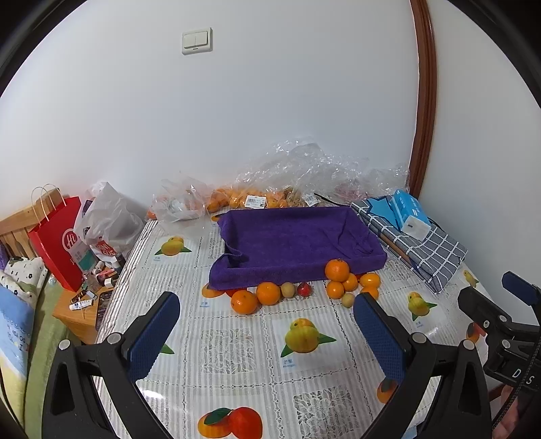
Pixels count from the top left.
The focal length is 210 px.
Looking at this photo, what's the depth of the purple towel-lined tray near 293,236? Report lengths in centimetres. Approximately 48.2 cm
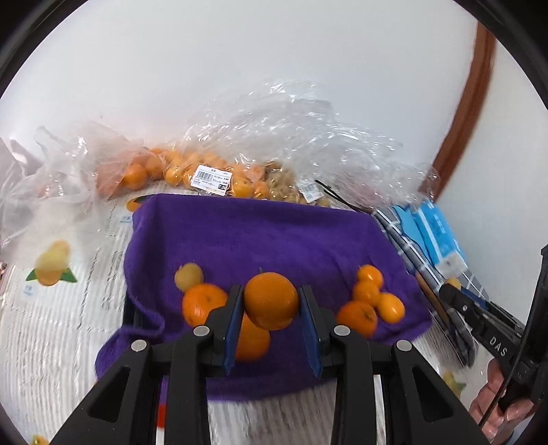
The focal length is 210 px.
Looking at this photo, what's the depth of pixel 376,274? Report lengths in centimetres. Approximately 23.2 cm
